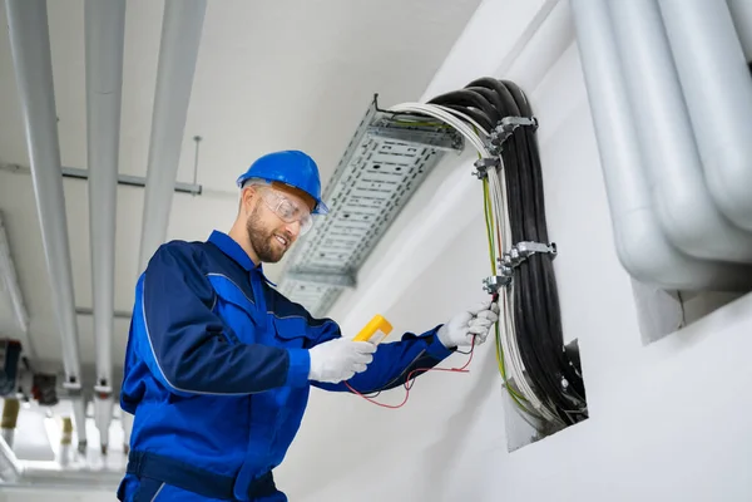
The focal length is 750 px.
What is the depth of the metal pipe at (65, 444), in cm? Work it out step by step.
Opposite edges: (68, 416), (64, 466)
True size: about 36.0 cm
Apparent size = sqrt((68 - 64)^2 + (466 - 416)^2) = 50 px
Depth = focal length * true size / apparent size = 750 * 36.0 / 50 = 540.0 cm
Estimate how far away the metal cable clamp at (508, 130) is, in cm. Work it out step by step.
Opposite edges: (487, 148), (534, 117)
True size: about 12.9 cm
Apparent size = sqrt((534 - 487)^2 + (148 - 117)^2) = 56 px
Depth = focal length * true size / apparent size = 750 * 12.9 / 56 = 172.8 cm
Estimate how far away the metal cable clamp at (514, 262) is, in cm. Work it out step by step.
Opposite edges: (482, 288), (553, 242)
True size: about 17.9 cm
Apparent size = sqrt((553 - 482)^2 + (288 - 242)^2) = 85 px
Depth = focal length * true size / apparent size = 750 * 17.9 / 85 = 157.9 cm
